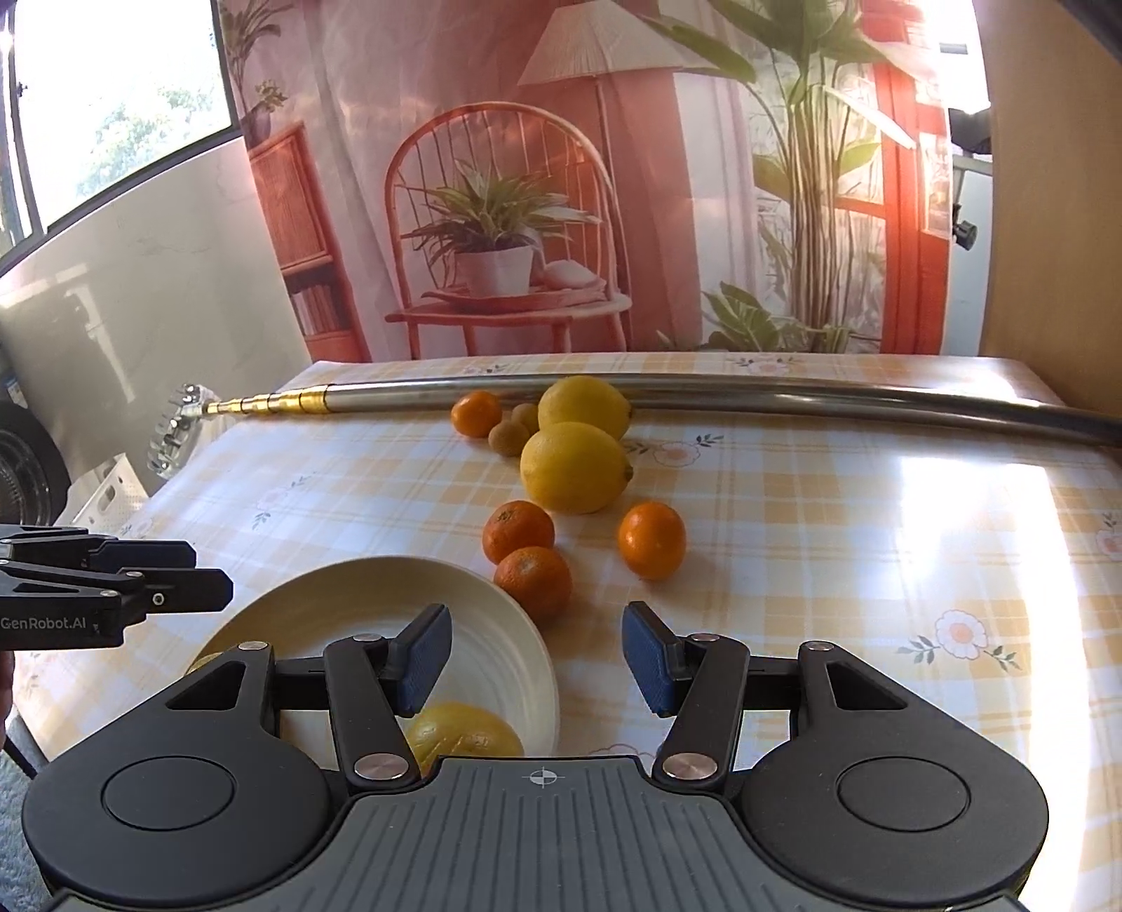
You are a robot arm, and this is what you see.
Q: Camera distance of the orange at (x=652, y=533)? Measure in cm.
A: 25.0 centimeters
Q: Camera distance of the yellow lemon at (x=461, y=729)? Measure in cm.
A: 16.3 centimeters
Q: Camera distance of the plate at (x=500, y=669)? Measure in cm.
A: 22.5 centimeters
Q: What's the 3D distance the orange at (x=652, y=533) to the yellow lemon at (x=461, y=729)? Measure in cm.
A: 13.3 centimeters
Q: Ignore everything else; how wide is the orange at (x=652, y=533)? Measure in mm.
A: 34 millimeters
